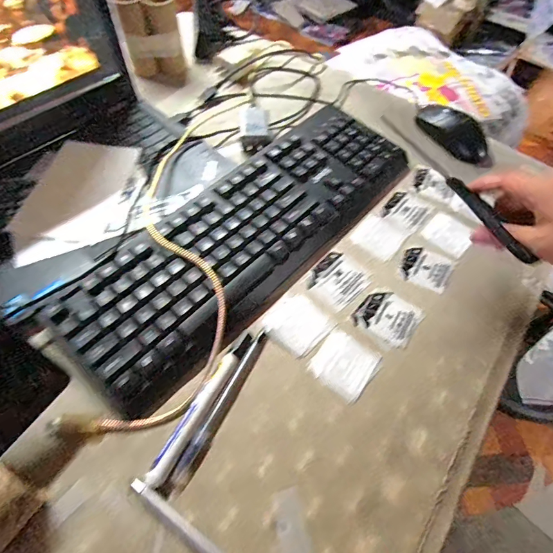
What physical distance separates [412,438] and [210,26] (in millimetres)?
696

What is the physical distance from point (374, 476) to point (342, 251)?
0.223 m

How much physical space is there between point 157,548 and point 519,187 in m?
0.406

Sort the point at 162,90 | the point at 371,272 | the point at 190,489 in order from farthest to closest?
the point at 162,90 > the point at 371,272 > the point at 190,489

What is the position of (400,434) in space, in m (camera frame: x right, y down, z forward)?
(0.103, 0.131, 0.312)

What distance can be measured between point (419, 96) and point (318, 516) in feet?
2.464

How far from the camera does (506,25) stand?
2.103 m

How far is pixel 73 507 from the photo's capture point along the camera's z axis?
27.5 cm

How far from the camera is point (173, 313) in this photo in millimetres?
342

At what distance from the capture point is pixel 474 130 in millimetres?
510

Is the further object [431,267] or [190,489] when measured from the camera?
[431,267]

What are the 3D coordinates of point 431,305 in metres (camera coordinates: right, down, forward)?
(0.159, 0.030, 0.385)

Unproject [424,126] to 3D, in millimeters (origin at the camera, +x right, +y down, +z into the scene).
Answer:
(210, -213, 532)

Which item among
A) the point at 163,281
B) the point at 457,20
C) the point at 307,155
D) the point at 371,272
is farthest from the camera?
the point at 457,20

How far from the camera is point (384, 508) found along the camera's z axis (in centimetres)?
28.3

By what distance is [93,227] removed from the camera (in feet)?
1.347

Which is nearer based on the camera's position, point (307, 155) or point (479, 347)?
point (479, 347)

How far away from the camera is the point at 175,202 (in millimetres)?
439

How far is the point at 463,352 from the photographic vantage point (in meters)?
0.356

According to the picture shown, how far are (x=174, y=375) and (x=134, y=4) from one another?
20.83 inches

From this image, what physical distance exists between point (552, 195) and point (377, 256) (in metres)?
0.163

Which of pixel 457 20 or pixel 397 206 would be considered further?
pixel 457 20

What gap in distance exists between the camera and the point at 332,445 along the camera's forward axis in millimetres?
308
